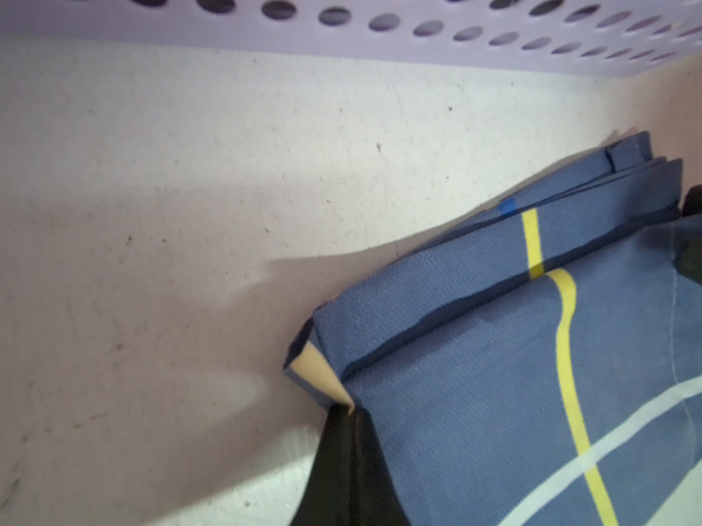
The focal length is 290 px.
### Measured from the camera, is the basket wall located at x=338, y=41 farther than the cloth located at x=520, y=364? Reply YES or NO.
NO

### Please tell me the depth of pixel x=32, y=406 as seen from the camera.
about 8.0 centimeters

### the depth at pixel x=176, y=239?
about 8.9 centimeters

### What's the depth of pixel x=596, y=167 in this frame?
about 13.9 centimeters

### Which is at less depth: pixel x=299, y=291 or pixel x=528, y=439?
pixel x=299, y=291

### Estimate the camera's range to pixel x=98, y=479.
about 8.7 centimeters

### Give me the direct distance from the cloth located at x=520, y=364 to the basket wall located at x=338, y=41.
about 13.1 centimeters

